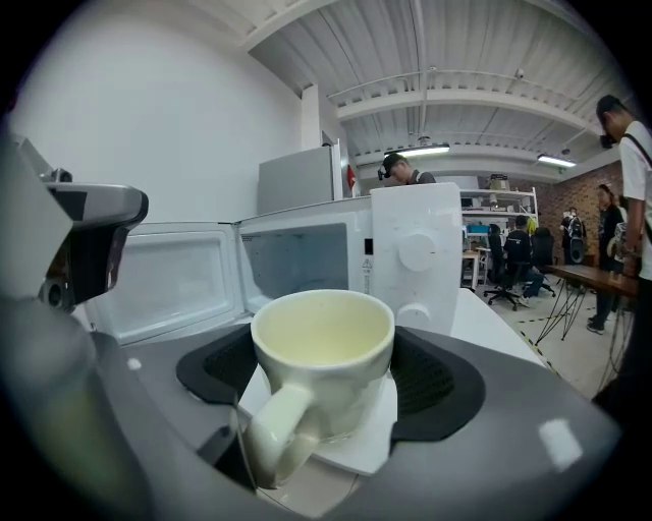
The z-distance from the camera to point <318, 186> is 74 cm.
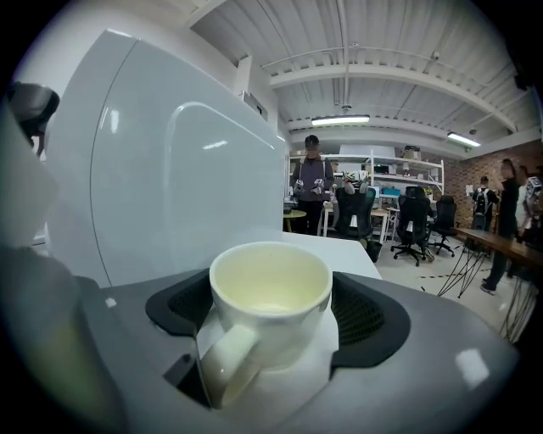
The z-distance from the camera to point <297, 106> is 218 cm.
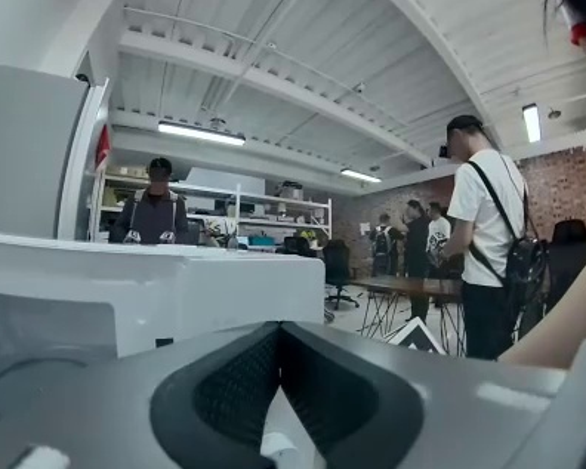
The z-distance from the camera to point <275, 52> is 167 cm.
